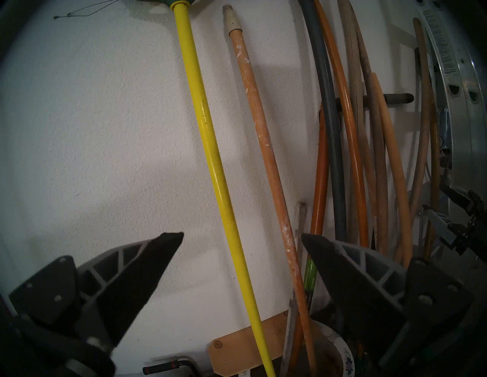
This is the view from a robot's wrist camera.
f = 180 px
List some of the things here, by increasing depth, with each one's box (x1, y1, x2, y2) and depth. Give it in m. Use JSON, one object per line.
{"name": "yellow pole", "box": [171, 1, 275, 377], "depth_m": 0.250}
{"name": "orange wooden handle", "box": [372, 73, 412, 268], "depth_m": 0.390}
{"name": "orange wooden handle", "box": [314, 0, 369, 247], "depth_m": 0.404}
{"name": "black handle", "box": [335, 93, 414, 112], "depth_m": 0.497}
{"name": "white bucket", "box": [313, 321, 356, 377], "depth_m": 0.499}
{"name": "wooden board", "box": [208, 311, 287, 377], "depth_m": 0.521}

